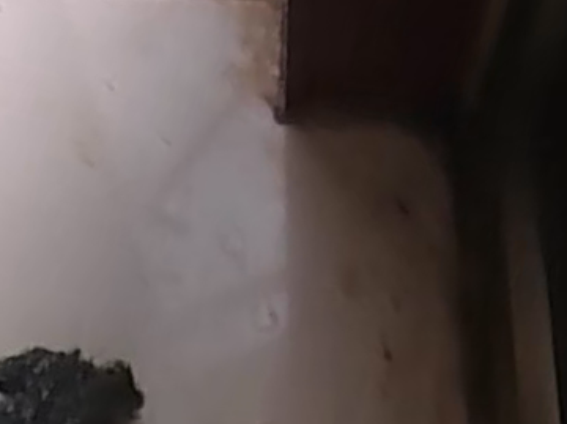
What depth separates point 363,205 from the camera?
23.66 inches

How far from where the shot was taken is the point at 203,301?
57.6cm

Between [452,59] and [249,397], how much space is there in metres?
0.235

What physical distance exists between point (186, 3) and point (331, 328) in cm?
27.1

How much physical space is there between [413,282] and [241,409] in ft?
0.411

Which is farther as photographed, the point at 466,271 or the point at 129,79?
the point at 129,79

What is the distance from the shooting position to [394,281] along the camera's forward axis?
0.577m

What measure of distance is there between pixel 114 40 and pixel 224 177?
14.0 cm

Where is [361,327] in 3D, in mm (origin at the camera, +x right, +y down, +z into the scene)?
(45, 67, 565)

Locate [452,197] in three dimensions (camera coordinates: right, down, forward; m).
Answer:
(0.102, -0.009, 0.594)

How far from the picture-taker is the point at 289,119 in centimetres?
63.7

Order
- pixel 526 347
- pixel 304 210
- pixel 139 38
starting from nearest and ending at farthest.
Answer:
pixel 526 347 → pixel 304 210 → pixel 139 38

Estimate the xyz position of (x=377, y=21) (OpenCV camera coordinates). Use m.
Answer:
(0.055, -0.111, 0.569)

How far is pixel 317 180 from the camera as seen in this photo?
24.09 inches

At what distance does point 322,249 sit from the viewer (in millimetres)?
591

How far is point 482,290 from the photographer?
566 millimetres

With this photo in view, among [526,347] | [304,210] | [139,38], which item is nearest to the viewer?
[526,347]

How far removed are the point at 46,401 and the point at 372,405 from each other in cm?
17.8

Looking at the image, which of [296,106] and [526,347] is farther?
[296,106]

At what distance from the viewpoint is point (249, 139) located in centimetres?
62.9

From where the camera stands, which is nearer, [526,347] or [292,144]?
[526,347]

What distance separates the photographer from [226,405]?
54.1 centimetres

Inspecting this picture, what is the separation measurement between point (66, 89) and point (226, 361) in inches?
8.90
